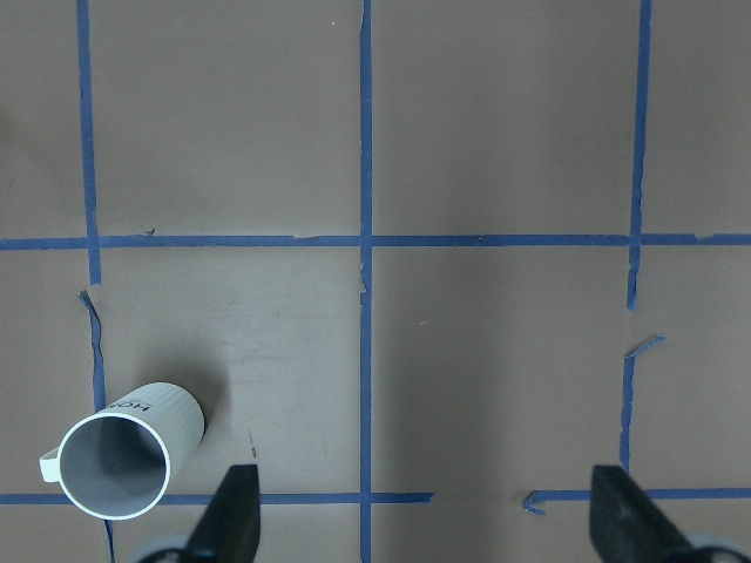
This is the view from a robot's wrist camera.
Q: Is the cup at (113, 463) to the gripper's left or to its right?
A: Left
